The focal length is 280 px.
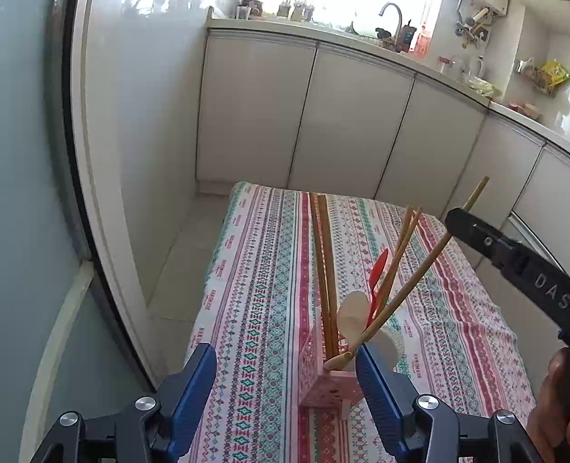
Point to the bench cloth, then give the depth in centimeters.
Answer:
[268,411], 27.0 centimeters

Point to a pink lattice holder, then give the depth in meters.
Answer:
(325, 389), 0.251 meters

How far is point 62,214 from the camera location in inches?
7.56

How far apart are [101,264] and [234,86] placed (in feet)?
3.07

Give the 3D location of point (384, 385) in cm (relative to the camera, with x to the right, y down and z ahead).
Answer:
(3.5, 5.3, 8.3)

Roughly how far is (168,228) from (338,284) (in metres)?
0.63

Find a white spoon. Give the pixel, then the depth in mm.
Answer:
[352, 315], 266 mm

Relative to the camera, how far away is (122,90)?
423 mm

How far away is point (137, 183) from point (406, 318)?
62.5 centimetres

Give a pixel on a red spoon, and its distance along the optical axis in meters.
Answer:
(377, 274), 0.260 meters

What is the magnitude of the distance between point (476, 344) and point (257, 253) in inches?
17.32

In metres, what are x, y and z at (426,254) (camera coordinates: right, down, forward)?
(0.332, 0.045, 0.605)

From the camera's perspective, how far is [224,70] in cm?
93.1

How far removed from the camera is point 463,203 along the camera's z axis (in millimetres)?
1151

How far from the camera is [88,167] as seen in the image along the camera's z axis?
0.660 ft

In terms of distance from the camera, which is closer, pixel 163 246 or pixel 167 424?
pixel 167 424

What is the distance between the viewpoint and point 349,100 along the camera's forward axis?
1.01 m

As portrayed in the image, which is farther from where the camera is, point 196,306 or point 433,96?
point 433,96

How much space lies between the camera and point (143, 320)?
1.229 feet

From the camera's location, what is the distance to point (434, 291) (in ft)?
1.64

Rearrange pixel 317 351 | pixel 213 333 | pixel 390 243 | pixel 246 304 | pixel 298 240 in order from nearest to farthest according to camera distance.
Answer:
pixel 317 351, pixel 213 333, pixel 246 304, pixel 298 240, pixel 390 243
